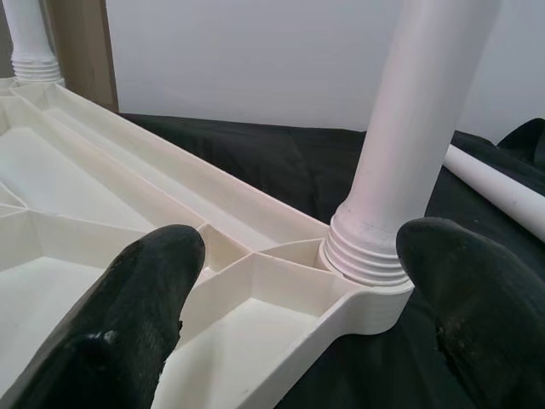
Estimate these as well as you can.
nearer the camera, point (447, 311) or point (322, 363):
point (447, 311)
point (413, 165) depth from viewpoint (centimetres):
14.0
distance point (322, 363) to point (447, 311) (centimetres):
10.8
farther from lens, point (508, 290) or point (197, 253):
point (197, 253)
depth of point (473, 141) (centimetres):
49.5
